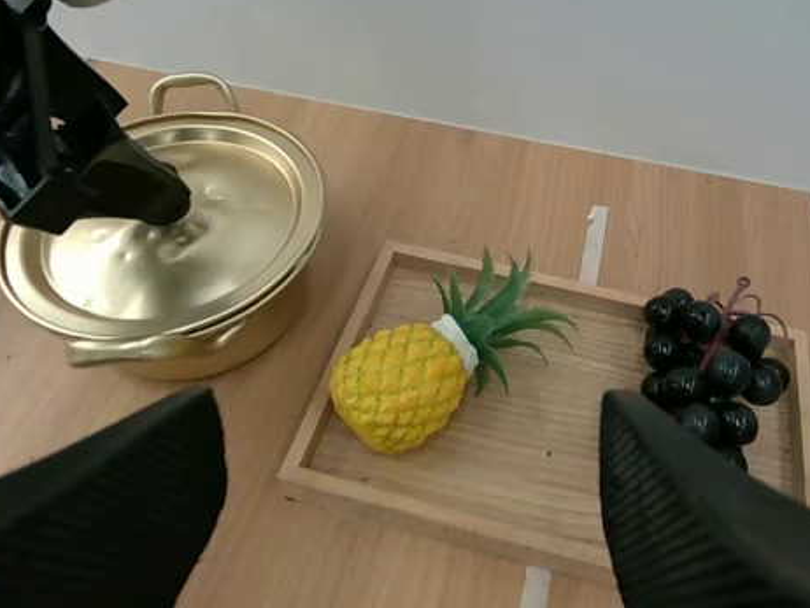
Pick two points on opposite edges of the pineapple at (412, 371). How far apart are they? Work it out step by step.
True span ≈ 10.4 cm
Edges: (342, 417), (516, 304)
Span in the image = √((516 − 342)² + (417 − 304)²) = 207 px
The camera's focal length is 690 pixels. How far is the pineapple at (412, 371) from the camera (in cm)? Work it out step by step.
Distance = focal length × true span / span in the image = 690 × 10.4 / 207 = 34.7 cm
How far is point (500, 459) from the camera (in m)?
0.355
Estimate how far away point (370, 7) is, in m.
0.484
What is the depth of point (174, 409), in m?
0.101
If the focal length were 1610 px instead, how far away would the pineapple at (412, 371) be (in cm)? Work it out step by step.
Distance = focal length × true span / span in the image = 1610 × 10.4 / 207 = 80.9 cm
